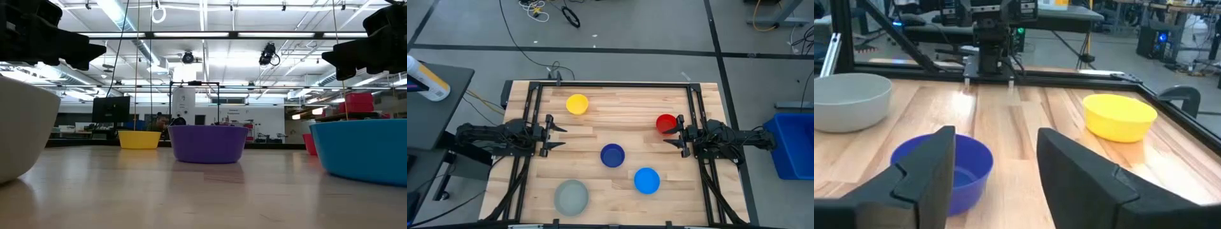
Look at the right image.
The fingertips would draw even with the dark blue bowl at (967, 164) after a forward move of 10 inches.
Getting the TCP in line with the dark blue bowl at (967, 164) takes 1 inch to the left and 7 inches down.
